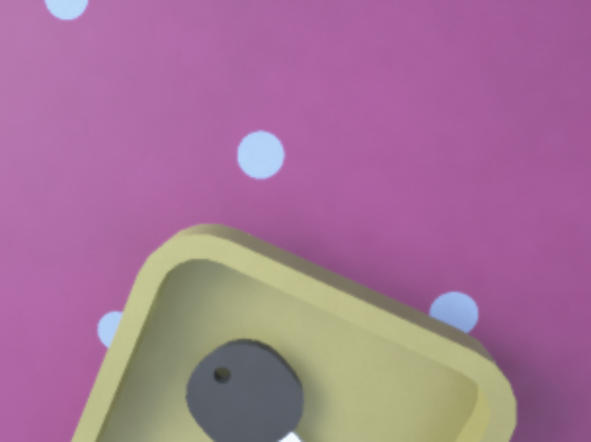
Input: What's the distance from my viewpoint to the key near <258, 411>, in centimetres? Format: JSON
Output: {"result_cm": 13.1}
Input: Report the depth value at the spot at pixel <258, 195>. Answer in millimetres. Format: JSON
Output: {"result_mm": 129}
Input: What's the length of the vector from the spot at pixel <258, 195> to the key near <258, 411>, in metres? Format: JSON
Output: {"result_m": 0.047}
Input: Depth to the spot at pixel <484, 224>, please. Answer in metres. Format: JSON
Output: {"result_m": 0.128}
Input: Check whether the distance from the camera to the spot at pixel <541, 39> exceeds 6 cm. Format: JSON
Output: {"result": true}
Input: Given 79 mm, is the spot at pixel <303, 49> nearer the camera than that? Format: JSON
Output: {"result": false}
